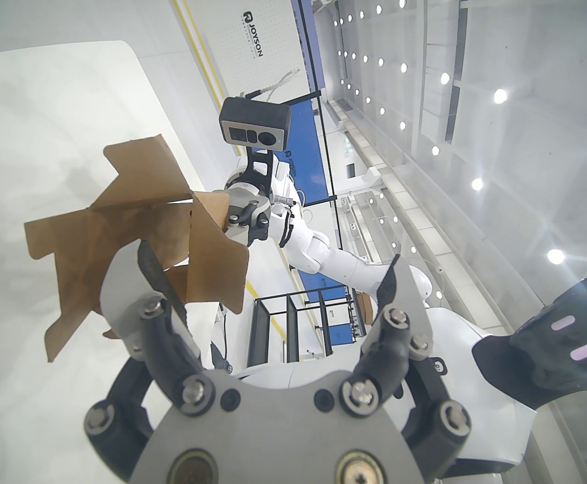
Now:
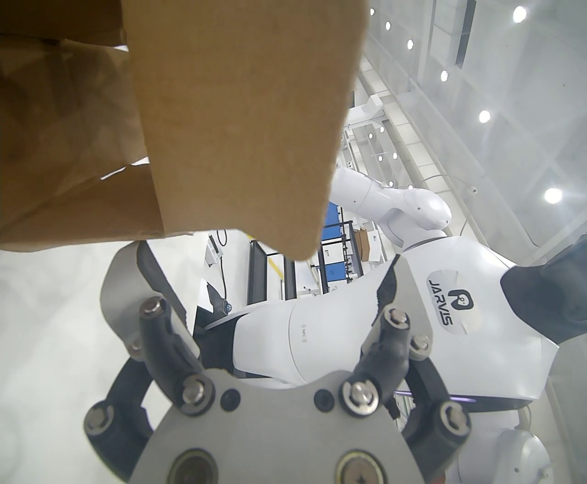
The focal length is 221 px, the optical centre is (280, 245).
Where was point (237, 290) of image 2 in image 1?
[238, 352]
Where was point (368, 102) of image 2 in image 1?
[367, 173]
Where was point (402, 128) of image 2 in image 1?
[400, 195]
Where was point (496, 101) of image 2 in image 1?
[487, 170]
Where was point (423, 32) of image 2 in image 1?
[413, 115]
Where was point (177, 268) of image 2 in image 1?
[191, 328]
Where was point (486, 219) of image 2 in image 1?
[493, 281]
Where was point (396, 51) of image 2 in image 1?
[390, 131]
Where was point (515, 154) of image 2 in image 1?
[511, 218]
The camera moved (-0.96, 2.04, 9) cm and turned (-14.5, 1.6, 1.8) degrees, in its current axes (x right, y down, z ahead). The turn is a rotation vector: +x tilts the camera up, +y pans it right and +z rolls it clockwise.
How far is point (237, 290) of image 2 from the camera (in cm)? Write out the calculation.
Same point in image 1: (238, 352)
Lens distortion: small
With the camera's turn undone = (238, 352) rotated by (14.5, -1.6, -1.8) degrees = (238, 291)
Parallax in x = 238 - 237 = 1 px, too small to triangulate
Estimated depth: about 187.4 cm
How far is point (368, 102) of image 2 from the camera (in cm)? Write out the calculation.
Same point in image 1: (367, 173)
Lens distortion: small
With the camera's turn undone = (367, 173) rotated by (14.5, -1.6, -1.8) degrees = (367, 102)
Parallax in x = 367 - 368 = -1 px, too small to triangulate
Estimated depth: about 530.3 cm
